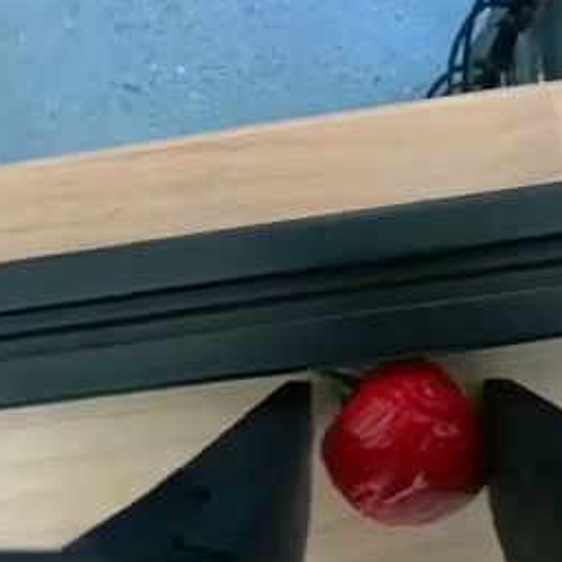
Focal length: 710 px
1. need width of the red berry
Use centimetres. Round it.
roughly 2 cm
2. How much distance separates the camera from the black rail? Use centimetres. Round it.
roughly 10 cm
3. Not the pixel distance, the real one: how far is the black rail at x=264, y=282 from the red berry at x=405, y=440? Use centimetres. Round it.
roughly 3 cm
